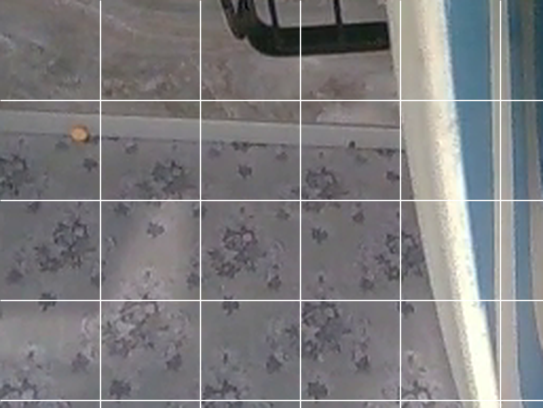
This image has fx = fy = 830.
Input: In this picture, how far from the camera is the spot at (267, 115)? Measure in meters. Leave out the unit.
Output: 0.635
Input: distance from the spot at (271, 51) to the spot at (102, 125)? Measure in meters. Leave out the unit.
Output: 0.380
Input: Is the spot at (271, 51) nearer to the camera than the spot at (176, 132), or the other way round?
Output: spot at (271, 51)
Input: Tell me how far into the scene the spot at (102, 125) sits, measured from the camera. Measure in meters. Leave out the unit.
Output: 0.663
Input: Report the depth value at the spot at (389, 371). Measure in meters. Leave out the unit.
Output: 0.525
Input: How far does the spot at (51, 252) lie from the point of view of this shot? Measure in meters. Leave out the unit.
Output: 0.596
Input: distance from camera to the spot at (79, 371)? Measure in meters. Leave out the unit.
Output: 0.529
